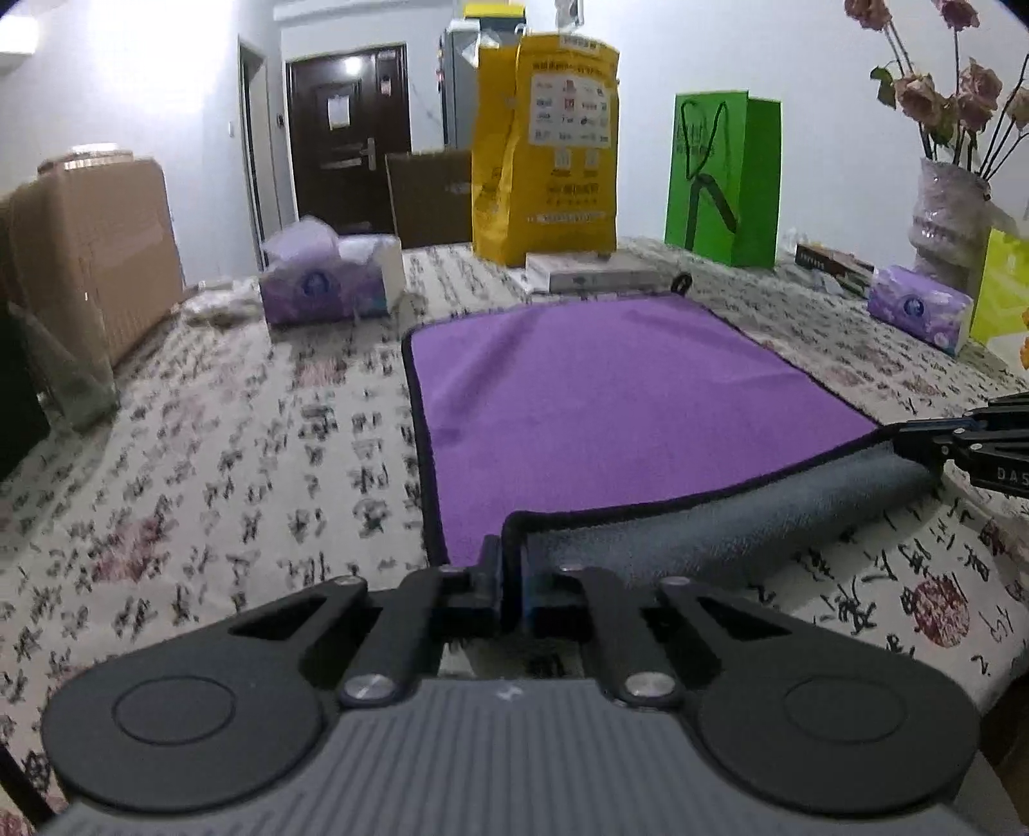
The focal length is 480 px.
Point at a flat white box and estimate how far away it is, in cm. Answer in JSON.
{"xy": [592, 274], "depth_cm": 48.9}
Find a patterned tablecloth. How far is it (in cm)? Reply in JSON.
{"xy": [244, 463], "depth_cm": 25.1}
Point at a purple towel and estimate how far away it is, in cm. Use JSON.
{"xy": [598, 393], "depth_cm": 29.7}
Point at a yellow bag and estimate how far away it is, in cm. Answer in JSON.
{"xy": [546, 146], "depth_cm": 49.9}
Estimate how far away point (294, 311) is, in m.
0.434
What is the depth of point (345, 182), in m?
3.956
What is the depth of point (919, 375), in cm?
33.1
